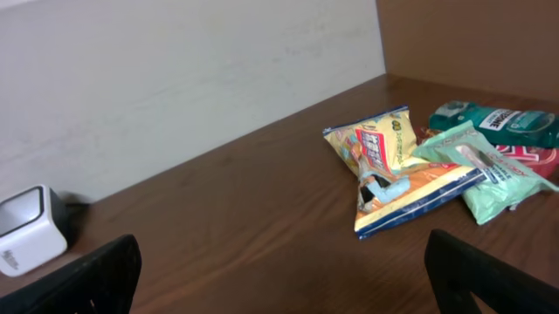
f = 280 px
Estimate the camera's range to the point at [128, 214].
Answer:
around 18.9 inches
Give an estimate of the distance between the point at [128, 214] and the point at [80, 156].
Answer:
around 6.1 inches
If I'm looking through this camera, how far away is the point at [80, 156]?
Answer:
around 20.5 inches
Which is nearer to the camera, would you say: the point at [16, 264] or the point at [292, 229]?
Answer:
the point at [292, 229]
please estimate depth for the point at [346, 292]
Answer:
around 9.9 inches
